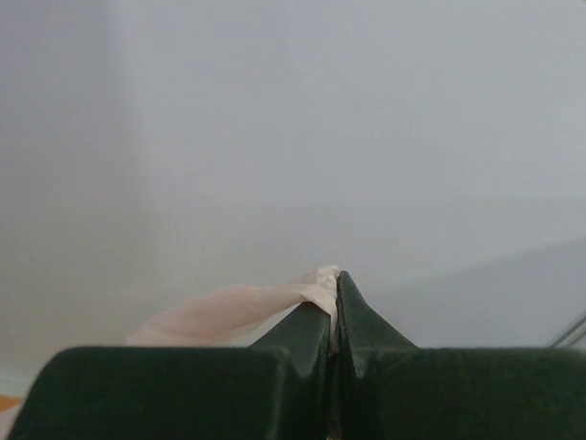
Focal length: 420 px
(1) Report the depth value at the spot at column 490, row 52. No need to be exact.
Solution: 20 inches from the camera.
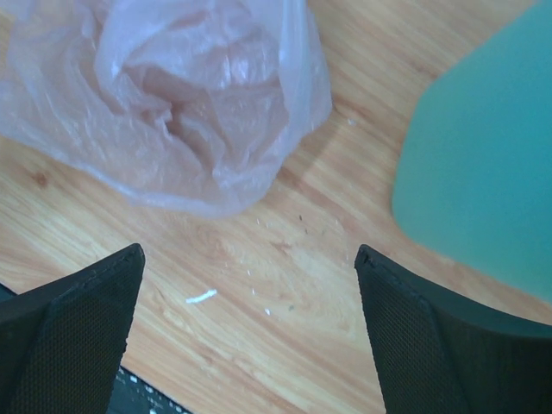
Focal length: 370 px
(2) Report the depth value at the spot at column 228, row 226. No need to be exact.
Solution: 15 inches from the camera.
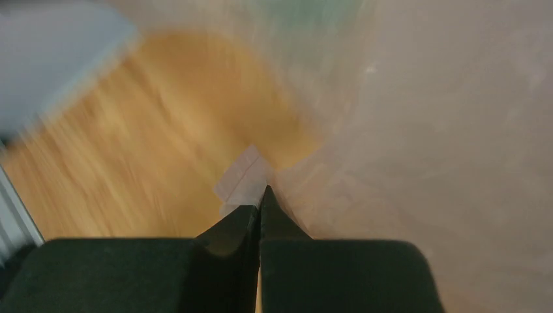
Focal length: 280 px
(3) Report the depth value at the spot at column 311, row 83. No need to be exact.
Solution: 16 inches from the camera.
